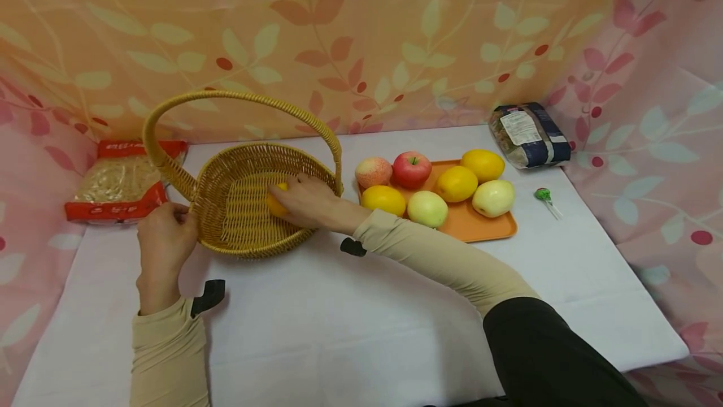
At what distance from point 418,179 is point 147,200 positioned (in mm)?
515

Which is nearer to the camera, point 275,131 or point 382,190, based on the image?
point 382,190

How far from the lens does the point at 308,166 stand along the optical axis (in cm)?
53.5

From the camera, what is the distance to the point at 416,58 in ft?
1.66

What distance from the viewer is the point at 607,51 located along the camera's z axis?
0.52m

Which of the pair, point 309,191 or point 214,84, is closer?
point 309,191

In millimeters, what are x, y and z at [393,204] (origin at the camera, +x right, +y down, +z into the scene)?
(55, 3, 477)

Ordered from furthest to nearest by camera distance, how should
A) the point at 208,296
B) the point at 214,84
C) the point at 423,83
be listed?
the point at 423,83, the point at 214,84, the point at 208,296

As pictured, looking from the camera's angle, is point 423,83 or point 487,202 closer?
point 487,202

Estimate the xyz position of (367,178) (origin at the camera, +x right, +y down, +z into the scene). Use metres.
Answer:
(0.009, -0.053, 0.511)

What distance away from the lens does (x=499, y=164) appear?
544 mm

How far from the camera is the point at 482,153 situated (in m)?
0.56

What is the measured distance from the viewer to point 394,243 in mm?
334

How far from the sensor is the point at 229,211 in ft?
1.70

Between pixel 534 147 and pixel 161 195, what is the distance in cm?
78.2

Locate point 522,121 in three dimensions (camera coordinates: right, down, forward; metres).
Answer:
(0.383, -0.219, 0.632)

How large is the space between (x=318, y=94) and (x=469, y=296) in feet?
1.62

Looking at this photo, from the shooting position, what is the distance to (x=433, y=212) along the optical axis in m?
0.47

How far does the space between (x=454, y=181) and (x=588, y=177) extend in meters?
0.32

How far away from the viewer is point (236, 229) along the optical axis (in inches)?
19.64

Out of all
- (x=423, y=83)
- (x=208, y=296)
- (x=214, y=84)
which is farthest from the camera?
(x=423, y=83)

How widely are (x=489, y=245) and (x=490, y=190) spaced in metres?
0.12

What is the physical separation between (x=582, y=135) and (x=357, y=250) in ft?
1.92
